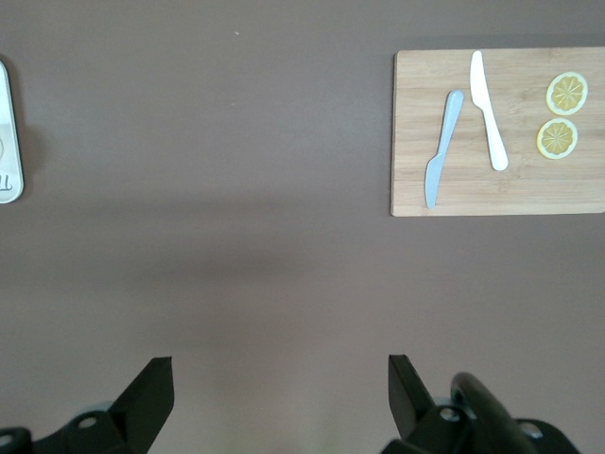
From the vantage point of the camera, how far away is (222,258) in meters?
0.59

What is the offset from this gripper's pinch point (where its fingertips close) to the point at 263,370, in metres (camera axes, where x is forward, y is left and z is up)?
(0.463, 0.060, -0.184)

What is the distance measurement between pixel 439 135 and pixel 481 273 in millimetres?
236

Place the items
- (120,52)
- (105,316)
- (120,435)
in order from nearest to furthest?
(120,435) < (120,52) < (105,316)

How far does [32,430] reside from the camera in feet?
2.12

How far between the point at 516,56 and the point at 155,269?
0.63 meters

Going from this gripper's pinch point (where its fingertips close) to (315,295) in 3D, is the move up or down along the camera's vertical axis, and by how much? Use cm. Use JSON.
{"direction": "down", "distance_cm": 5.0}

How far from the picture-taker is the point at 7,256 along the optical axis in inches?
23.13

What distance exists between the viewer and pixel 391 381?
0.14 m

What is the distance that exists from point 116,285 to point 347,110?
1.516ft

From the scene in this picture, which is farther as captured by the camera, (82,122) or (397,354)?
(397,354)

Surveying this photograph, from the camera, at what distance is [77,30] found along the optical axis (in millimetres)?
521

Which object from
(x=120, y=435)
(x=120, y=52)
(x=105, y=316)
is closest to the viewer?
(x=120, y=435)

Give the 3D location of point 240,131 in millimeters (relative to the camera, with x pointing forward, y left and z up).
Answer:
(550, 96, 145)

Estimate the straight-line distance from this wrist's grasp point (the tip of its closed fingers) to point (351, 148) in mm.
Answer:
438

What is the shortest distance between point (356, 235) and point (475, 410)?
47.3 cm

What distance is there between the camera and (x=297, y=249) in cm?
58.5

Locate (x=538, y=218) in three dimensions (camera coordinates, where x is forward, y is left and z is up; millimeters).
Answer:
(575, -370, 17)

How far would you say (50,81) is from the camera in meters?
0.54

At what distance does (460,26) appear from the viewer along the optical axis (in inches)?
20.48

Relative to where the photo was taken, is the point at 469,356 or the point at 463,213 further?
the point at 469,356

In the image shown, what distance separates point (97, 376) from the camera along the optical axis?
62.9 centimetres

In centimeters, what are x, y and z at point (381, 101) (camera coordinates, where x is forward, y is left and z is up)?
(54.1, -11.4, 18.8)

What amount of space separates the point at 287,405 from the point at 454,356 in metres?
0.30

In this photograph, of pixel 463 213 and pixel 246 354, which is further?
pixel 246 354

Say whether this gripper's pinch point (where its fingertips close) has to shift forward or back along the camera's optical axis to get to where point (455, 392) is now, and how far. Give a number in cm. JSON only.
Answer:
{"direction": "back", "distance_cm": 3.2}

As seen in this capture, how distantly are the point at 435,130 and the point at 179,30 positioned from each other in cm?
39.9
